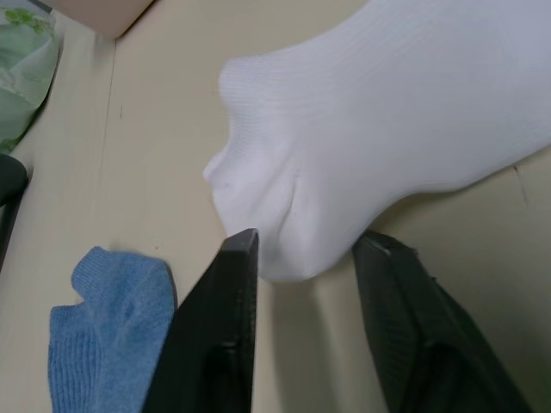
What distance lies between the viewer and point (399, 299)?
0.212ft

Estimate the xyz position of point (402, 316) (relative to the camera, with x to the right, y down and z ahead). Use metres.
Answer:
(0.024, 0.021, 0.063)

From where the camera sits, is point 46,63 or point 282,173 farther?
point 46,63

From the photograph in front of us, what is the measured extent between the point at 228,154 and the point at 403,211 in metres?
0.076

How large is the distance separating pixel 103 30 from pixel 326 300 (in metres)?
0.303

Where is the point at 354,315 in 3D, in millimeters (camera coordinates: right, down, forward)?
(22, 30, 92)

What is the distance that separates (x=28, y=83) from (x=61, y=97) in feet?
0.192

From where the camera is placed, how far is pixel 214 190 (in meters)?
0.137

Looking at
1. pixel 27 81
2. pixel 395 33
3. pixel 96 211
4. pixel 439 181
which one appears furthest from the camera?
pixel 27 81

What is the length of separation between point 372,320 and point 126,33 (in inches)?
12.77

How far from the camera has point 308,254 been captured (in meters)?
0.100

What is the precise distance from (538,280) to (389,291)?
3.1 centimetres

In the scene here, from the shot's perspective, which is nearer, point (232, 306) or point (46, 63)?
point (232, 306)

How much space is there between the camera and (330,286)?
0.323ft

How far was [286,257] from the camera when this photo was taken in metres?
0.105

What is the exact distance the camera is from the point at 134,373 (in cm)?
13.7

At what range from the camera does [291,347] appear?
102mm

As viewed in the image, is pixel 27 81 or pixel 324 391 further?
pixel 27 81

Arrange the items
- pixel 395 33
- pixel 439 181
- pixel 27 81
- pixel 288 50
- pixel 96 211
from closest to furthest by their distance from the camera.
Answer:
pixel 439 181 < pixel 395 33 < pixel 288 50 < pixel 96 211 < pixel 27 81

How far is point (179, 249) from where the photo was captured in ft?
0.487

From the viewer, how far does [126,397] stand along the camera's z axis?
0.447ft

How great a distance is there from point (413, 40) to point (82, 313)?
0.195 meters

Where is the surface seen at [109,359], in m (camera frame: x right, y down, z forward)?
(-0.073, 0.068, 0.149)
